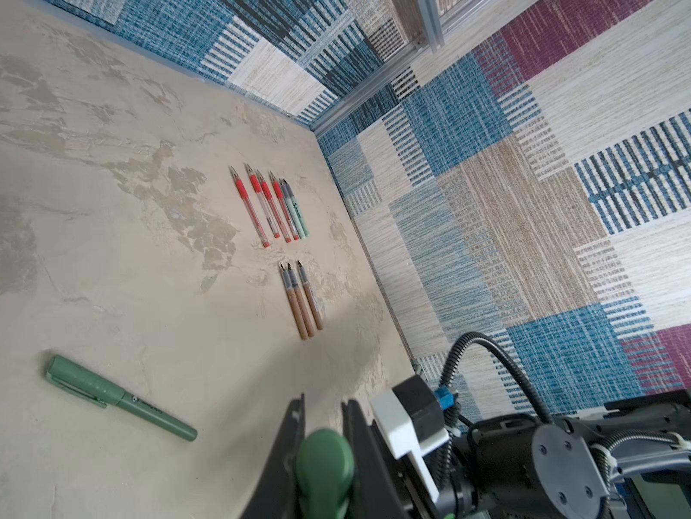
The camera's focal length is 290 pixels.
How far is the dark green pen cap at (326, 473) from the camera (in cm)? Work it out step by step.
Real span ≈ 1.3 cm
Edge pixels: (296, 473), (354, 473)
Apparent span = 354 − 296 = 58 px
Distance from the camera = focal length × real span / apparent span = 290 × 1.3 / 58 = 6.5 cm
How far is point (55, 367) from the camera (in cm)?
21.8
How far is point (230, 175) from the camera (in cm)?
48.4
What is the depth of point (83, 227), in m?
0.280
